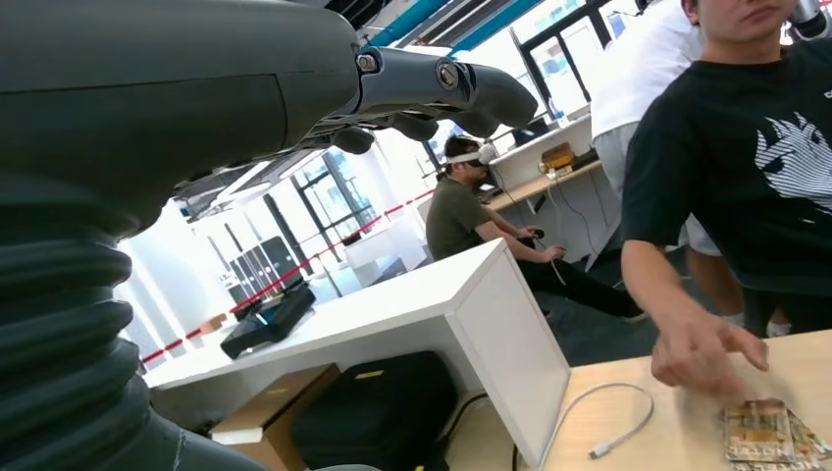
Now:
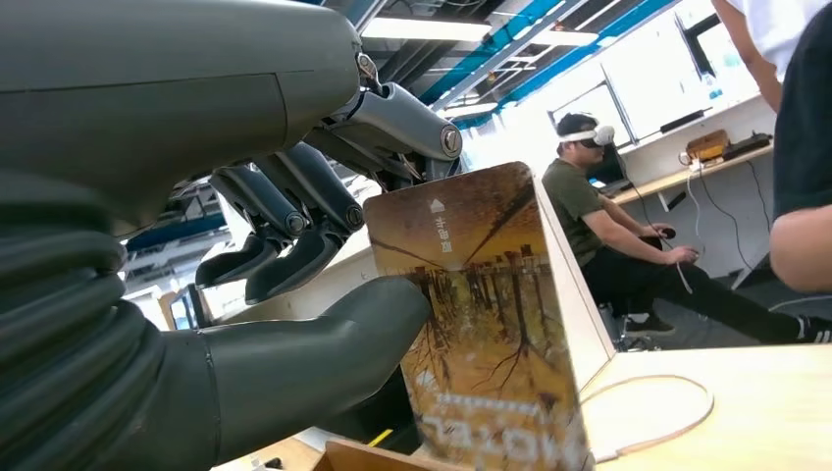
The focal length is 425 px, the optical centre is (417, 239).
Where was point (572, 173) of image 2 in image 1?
[462, 190]
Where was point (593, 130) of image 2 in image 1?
[477, 151]
